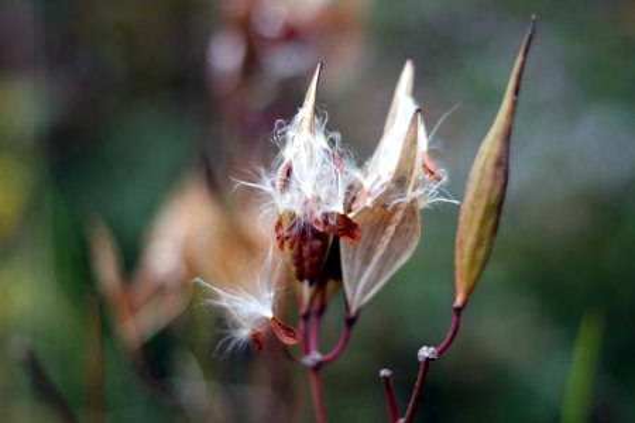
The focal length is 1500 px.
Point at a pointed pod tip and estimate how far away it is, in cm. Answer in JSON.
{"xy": [312, 99], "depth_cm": 41.0}
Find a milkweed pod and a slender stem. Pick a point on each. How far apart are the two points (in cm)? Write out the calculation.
Milkweed pod: at (486, 189), depth: about 41.4 cm
Slender stem: at (316, 325), depth: about 44.5 cm
Offset in the image plane: about 6.1 cm
Depth offset = 44.5 - 41.4 = 3.1 cm
Straight-line distance = sqrt(offset in the image plane^2 + depth offset^2) = sqrt(6.1^2 + 3.1^2) = 6.8 cm
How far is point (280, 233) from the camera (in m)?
0.434
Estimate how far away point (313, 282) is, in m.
0.442
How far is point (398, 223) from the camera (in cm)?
43.3
